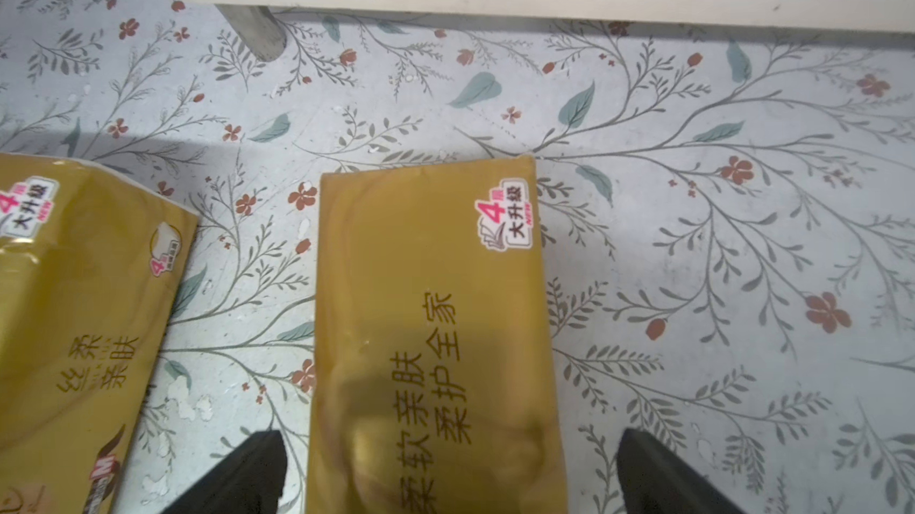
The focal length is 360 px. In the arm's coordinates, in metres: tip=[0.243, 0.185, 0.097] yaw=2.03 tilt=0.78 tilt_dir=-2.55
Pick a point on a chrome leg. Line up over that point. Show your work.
Chrome leg: at (252, 34)
Where the gripper would land: (457, 447)
Error right in the picture ≈ -0.137 m
Error up in the picture ≈ 0.207 m
Picture right, in the arm's axes = (cos(yaw), sin(yaw)) = (cos(2.03), sin(2.03)) = (-0.443, 0.896)
Picture up, in the arm's axes = (-sin(yaw), cos(yaw)) = (-0.896, -0.443)
Move = error right × picture right + error up × picture up = -0.137 × (-0.443, 0.896) + 0.207 × (-0.896, -0.443) = (-0.125, -0.214) m
Goal = tip + move = (0.243, 0.185) + (-0.125, -0.214) = (0.118, -0.029) m
Length of the move = √((-0.125)² + (-0.214)²) = 0.248 m
Lined up before moving (within 0.02 m)? 0.248 ≥ 0.02, so no
